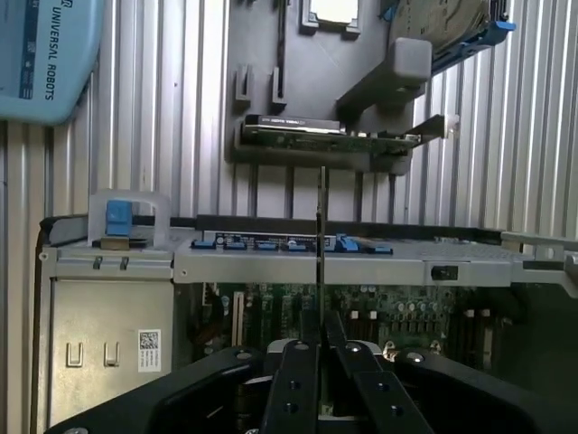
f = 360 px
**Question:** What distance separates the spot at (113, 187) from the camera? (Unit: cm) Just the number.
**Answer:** 35.2

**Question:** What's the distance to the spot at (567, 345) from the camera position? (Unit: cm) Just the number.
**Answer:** 31.7

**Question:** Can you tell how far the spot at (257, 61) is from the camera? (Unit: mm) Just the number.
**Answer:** 366

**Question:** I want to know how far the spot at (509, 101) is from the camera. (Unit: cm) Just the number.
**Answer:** 43.0

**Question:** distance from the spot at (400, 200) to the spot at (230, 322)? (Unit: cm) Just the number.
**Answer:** 23.3

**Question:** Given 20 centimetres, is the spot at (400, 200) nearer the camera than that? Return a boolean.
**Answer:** False

